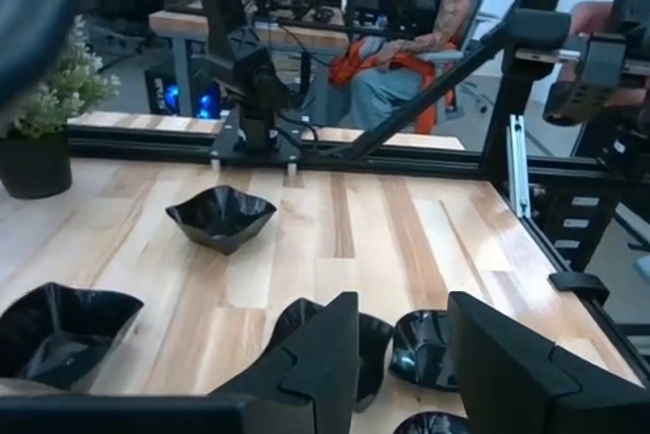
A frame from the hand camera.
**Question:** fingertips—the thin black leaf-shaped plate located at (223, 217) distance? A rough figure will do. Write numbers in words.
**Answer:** forty centimetres

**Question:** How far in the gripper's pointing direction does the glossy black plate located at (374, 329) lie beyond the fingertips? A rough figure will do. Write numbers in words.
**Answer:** eighteen centimetres

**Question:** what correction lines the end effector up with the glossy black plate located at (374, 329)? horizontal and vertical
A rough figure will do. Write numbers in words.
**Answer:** one centimetre left / twelve centimetres down

